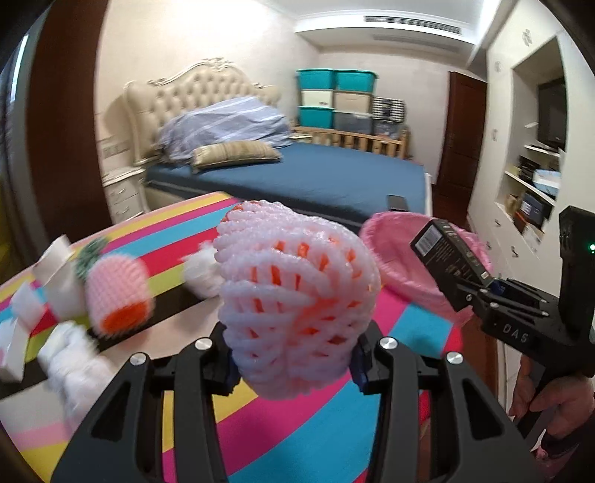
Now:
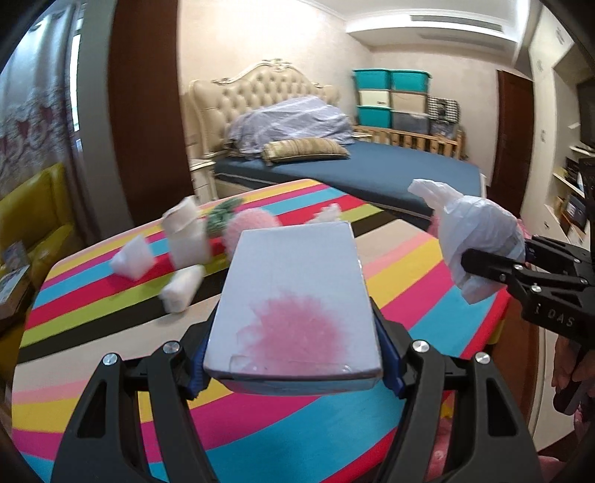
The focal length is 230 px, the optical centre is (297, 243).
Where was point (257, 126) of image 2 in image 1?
[188, 130]
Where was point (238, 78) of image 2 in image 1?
[175, 78]
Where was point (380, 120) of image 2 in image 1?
[321, 120]
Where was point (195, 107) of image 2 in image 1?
[128, 110]
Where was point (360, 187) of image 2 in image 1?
[286, 195]
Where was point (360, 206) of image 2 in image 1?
hidden
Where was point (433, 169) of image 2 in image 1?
[373, 170]
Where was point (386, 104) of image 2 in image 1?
[328, 104]
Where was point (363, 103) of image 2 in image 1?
[304, 103]
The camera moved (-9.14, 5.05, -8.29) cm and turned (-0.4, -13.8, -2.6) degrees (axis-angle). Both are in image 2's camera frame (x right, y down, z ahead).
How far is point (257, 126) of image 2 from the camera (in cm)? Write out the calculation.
Match in image 1: (188, 130)
Lens distortion: too large to triangulate
Depth ≈ 162.8 cm
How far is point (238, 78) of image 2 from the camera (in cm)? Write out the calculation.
Match in image 1: (175, 78)
Lens distortion: too large to triangulate
Depth ≈ 175.2 cm
